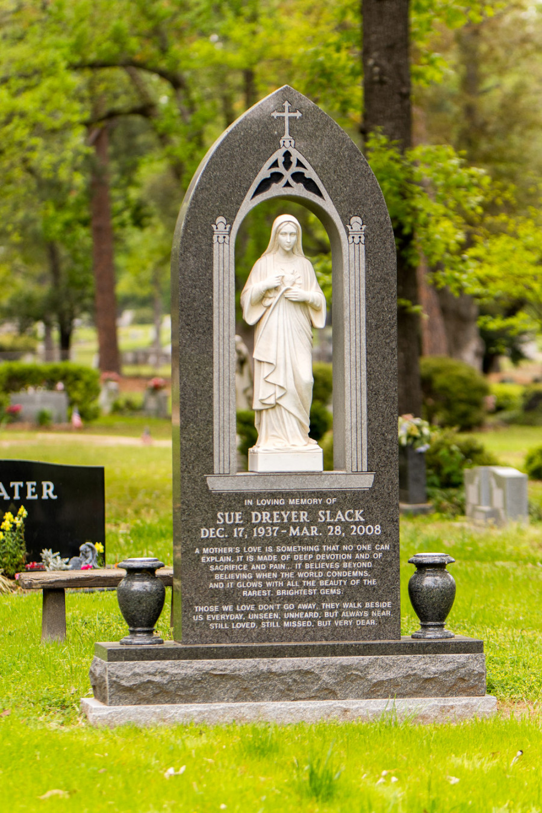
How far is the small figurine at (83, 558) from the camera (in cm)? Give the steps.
Edges: (67, 566), (99, 566)
Actual size ≈ 29.9 cm
Size in the image = 99 - 67 = 32 px
Focal length ≈ 1940 px
Depth = focal length × actual size / size in the image = 1940 × 29.9 / 32 = 1812.7 cm
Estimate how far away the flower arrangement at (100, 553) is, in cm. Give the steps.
Edges: (99, 542), (102, 566)
Actual size ≈ 23.6 cm
Size in the image = √((102 - 99)² + (566 - 542)²) = 24 px
Depth = focal length × actual size / size in the image = 1940 × 23.6 / 24 = 1907.7 cm
